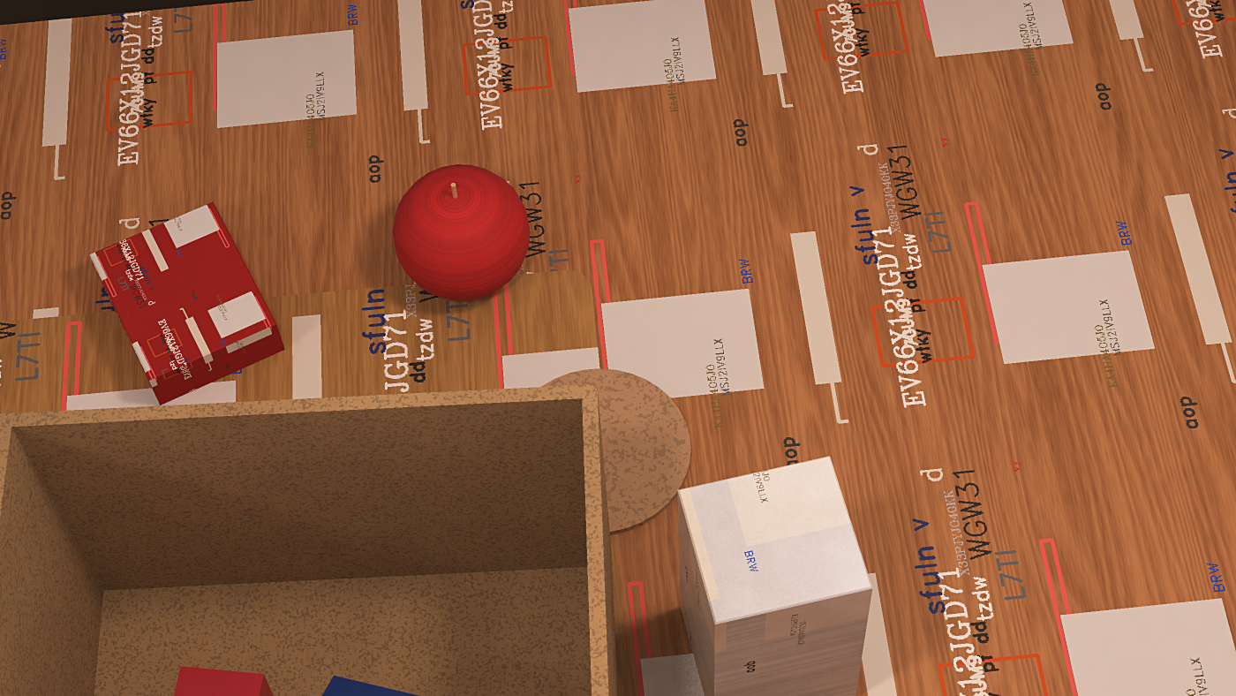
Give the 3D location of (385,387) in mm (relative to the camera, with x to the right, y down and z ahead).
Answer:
(-122, 21, 1128)

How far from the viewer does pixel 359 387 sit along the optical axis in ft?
3.704

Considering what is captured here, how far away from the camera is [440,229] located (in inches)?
43.44

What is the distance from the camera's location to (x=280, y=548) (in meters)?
1.037

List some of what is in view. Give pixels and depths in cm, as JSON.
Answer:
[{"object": "box", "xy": [773, 584], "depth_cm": 92.5}]

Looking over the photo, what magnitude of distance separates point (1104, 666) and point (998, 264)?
23.4 centimetres

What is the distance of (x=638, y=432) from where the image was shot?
1104 mm

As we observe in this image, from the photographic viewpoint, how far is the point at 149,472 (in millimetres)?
967

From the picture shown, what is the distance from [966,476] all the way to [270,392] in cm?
36.4

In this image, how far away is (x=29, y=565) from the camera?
944 millimetres

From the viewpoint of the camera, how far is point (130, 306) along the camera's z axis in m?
1.128

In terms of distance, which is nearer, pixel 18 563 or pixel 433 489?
pixel 18 563

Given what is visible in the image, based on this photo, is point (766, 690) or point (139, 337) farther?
point (139, 337)

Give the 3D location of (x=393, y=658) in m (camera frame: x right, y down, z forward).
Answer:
(-0.109, 0.151, 1.045)

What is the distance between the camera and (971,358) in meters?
1.126

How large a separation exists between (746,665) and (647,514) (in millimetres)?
137

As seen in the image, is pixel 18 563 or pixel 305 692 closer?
pixel 18 563

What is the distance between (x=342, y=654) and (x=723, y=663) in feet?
0.667
